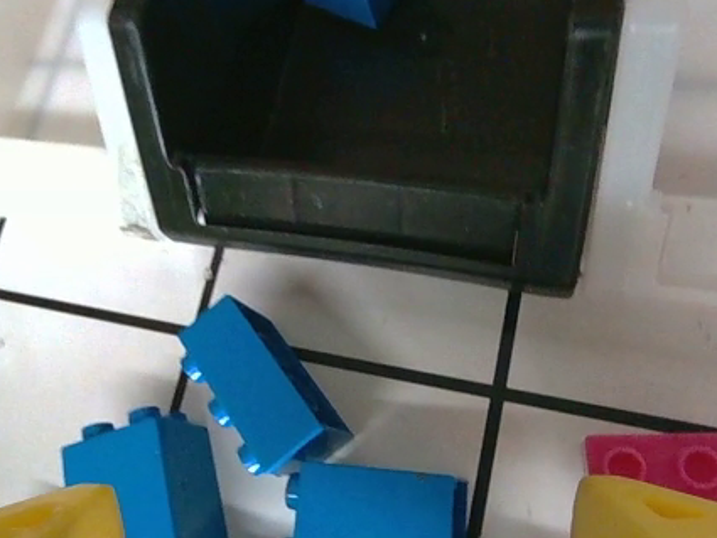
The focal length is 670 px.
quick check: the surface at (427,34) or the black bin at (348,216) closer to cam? the black bin at (348,216)
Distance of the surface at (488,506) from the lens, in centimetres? approximately 18.3 cm
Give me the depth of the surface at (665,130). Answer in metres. approximately 0.198 m
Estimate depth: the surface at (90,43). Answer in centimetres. approximately 17.0 cm
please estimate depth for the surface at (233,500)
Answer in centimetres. approximately 20.1 cm
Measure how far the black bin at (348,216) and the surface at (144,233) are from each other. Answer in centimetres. approximately 6.9 cm
